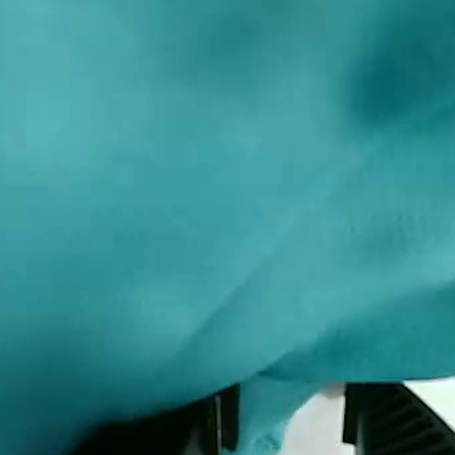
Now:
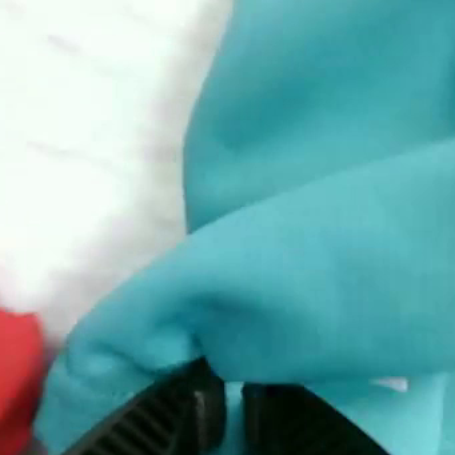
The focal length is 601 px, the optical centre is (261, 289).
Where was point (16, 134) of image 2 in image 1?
out of view
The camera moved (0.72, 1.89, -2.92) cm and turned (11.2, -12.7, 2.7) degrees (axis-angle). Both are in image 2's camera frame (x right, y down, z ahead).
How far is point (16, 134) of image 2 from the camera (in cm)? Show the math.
Same point in image 1: out of view, so can't triangulate
Depth ≈ 13.3 cm
